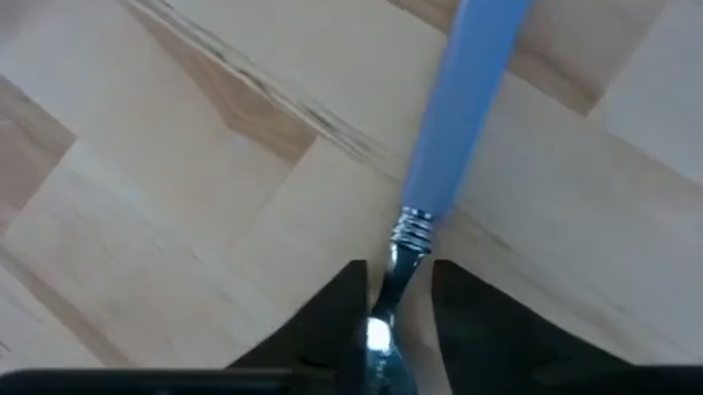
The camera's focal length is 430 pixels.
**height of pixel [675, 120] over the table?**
0.0 centimetres

